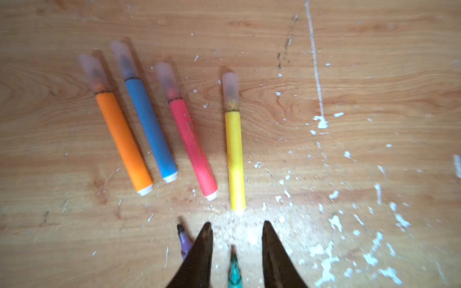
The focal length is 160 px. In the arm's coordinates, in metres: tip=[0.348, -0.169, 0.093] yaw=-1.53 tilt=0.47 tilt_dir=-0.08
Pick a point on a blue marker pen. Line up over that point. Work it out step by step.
Blue marker pen: pixel (135, 87)
Going straight down, the gripper lands at: (228, 191)
Error right in the picture ≈ -0.088 m
Error up in the picture ≈ 0.096 m
Picture right, in the arm's axes = (cos(yaw), sin(yaw)) = (cos(-1.53), sin(-1.53)) = (0.041, -0.999)
Picture up, in the arm's axes = (-sin(yaw), cos(yaw)) = (0.999, 0.041)
Move = error right × picture right + error up × picture up = -0.088 × (0.041, -0.999) + 0.096 × (0.999, 0.041) = (0.092, 0.092) m
New position = tip + move = (0.348, -0.169) + (0.092, 0.092) = (0.440, -0.077) m
Distance to move = √(0.092² + 0.092²) = 0.130 m
Already lined up (within 0.02 m)? 0.130 ≥ 0.02, so no
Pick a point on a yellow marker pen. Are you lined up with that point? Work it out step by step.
Yellow marker pen: pixel (229, 78)
Going straight down, the gripper lands at: (228, 191)
Error right in the picture ≈ 0.001 m
Error up in the picture ≈ 0.106 m
Picture right, in the arm's axes = (cos(yaw), sin(yaw)) = (cos(-1.53), sin(-1.53)) = (0.041, -0.999)
Picture up, in the arm's axes = (-sin(yaw), cos(yaw)) = (0.999, 0.041)
Move = error right × picture right + error up × picture up = 0.001 × (0.041, -0.999) + 0.106 × (0.999, 0.041) = (0.106, 0.003) m
New position = tip + move = (0.348, -0.169) + (0.106, 0.003) = (0.454, -0.166) m
Distance to move = √(0.106² + 0.003²) = 0.106 m
Lined up (within 0.02 m)? 0.106 ≥ 0.02, so no
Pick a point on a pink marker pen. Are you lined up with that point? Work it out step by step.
Pink marker pen: pixel (164, 69)
Going straight down, the gripper lands at: (228, 191)
Error right in the picture ≈ -0.062 m
Error up in the picture ≈ 0.113 m
Picture right, in the arm's axes = (cos(yaw), sin(yaw)) = (cos(-1.53), sin(-1.53)) = (0.041, -0.999)
Picture up, in the arm's axes = (-sin(yaw), cos(yaw)) = (0.999, 0.041)
Move = error right × picture right + error up × picture up = -0.062 × (0.041, -0.999) + 0.113 × (0.999, 0.041) = (0.110, 0.067) m
New position = tip + move = (0.348, -0.169) + (0.110, 0.067) = (0.458, -0.102) m
Distance to move = √(0.110² + 0.067²) = 0.129 m
Lined up (within 0.02 m)? 0.129 ≥ 0.02, so no
